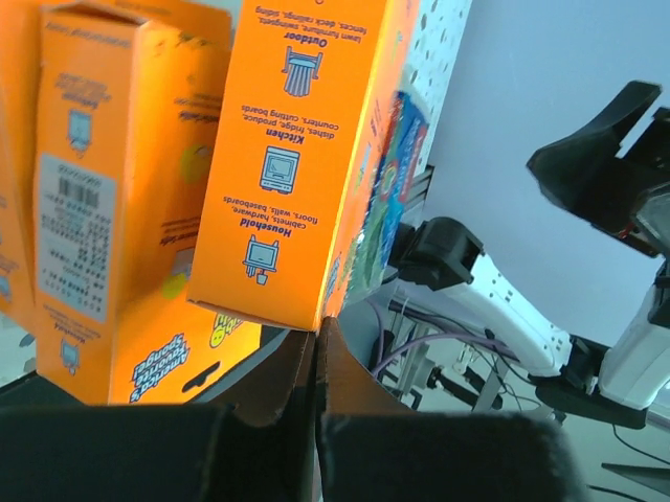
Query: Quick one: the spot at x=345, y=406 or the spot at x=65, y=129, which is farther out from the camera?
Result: The spot at x=65, y=129.
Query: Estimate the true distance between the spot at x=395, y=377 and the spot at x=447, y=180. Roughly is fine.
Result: 869 millimeters.
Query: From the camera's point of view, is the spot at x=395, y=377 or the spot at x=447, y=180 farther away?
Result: The spot at x=395, y=377.
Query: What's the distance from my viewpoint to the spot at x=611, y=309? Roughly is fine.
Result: 737 millimeters.
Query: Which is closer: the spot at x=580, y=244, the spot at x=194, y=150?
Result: The spot at x=194, y=150.
